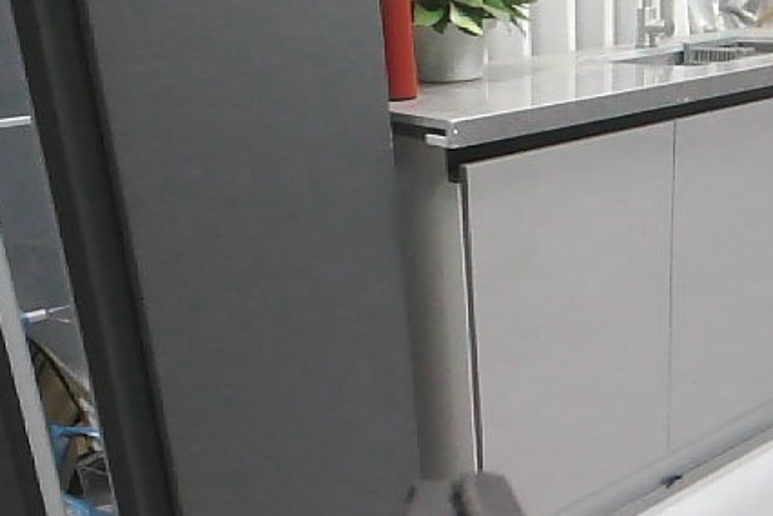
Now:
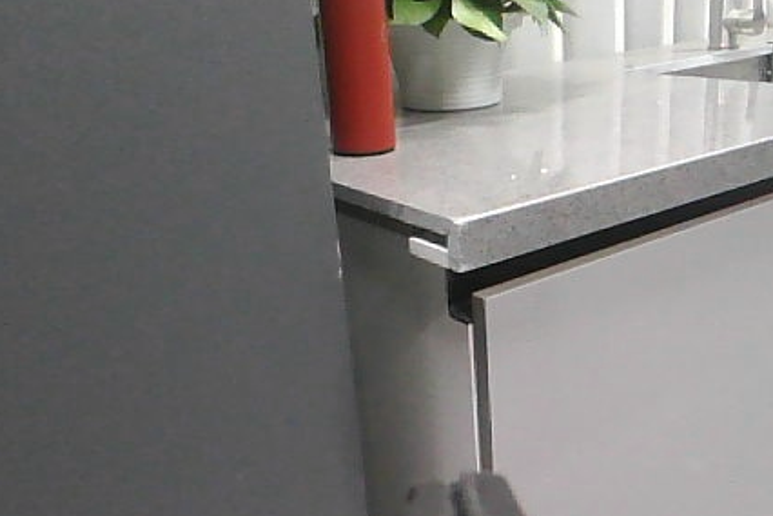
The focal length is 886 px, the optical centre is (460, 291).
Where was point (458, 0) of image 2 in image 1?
[454, 11]
